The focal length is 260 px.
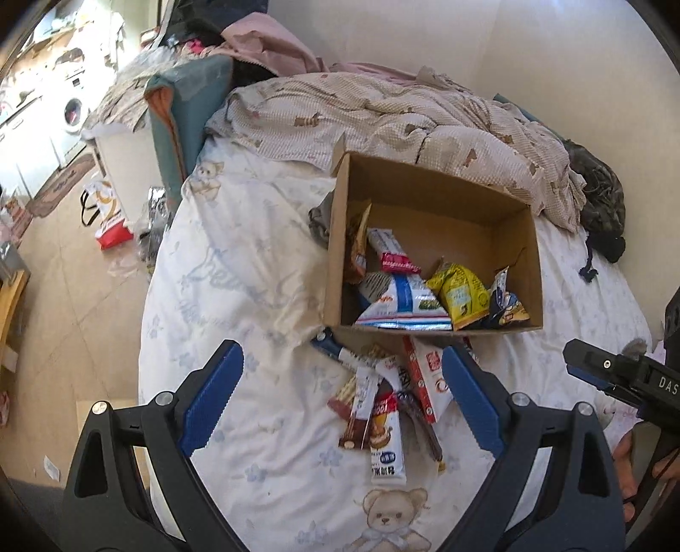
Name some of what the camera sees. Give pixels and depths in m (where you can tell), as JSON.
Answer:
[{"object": "teal cushion", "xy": [183, 111], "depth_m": 0.352}, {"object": "cardboard box", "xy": [429, 187], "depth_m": 0.311}, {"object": "rumpled checked quilt", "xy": [404, 119], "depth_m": 0.556}, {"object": "blue-and-white bag", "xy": [404, 304], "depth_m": 0.262}, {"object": "red-and-white bag", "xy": [106, 212]}, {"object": "yellow bag", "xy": [461, 293], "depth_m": 0.283}]

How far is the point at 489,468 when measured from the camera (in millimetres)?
214

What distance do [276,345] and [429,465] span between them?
22.3cm

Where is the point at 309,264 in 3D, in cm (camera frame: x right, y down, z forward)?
(-4.5, -1.1, 36.2)

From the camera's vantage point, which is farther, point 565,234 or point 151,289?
point 565,234

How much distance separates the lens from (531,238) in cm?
30.3

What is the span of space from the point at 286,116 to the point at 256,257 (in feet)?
1.402

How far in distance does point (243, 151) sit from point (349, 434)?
0.561 meters

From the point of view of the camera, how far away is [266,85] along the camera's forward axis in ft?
2.068

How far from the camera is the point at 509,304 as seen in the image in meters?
0.293

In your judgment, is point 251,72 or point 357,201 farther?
point 251,72

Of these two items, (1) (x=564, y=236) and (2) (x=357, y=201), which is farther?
(1) (x=564, y=236)

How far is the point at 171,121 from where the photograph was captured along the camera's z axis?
13.36 inches

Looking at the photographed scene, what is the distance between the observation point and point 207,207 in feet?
1.306

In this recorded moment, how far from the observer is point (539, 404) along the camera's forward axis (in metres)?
0.269

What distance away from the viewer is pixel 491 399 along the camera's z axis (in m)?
0.068

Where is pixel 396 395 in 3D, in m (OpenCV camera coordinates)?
(0.055, 0.124, 0.240)

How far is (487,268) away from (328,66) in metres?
1.524
